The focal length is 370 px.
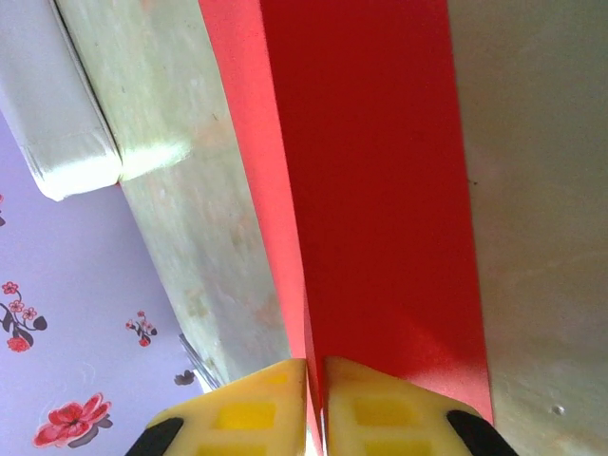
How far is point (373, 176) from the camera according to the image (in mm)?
77

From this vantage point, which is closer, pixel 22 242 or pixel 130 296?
pixel 22 242

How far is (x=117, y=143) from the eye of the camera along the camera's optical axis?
0.437 meters

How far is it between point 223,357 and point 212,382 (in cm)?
20.8

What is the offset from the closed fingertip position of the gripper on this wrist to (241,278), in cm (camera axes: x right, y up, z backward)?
(-4.1, 0.6, -13.2)

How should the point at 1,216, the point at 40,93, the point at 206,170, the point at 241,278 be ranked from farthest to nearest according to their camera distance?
1. the point at 1,216
2. the point at 40,93
3. the point at 241,278
4. the point at 206,170

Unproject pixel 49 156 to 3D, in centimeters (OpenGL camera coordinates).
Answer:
(-28.9, 8.2, -41.2)

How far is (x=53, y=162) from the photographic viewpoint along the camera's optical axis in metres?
0.415

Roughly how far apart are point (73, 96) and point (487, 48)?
48.1 centimetres

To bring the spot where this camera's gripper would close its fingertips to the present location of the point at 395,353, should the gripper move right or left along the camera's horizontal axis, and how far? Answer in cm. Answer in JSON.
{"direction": "right", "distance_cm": 2.0}

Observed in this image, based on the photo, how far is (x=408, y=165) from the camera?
7.4cm

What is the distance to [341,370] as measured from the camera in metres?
0.081

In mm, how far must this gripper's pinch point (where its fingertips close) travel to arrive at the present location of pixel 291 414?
29

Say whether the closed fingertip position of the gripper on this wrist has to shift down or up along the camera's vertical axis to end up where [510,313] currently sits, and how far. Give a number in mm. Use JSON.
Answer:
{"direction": "up", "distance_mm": 19}

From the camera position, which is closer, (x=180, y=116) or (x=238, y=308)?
(x=180, y=116)

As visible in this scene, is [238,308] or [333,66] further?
[238,308]

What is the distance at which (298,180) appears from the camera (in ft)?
0.266

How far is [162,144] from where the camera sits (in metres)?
0.259

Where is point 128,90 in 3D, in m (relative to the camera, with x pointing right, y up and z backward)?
(-0.138, 0.107, -0.285)

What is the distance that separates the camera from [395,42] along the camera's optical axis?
67 millimetres

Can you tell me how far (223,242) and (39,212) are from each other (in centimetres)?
52.9

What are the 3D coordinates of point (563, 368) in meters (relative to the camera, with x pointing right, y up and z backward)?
(0.050, -0.027, -0.070)

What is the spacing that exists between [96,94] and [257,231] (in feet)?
1.203

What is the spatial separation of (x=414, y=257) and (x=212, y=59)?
4.49 inches

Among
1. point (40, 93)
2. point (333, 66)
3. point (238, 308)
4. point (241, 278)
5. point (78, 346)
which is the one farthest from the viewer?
point (78, 346)

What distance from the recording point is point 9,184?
57.0 cm

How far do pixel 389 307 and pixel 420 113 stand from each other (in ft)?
0.145
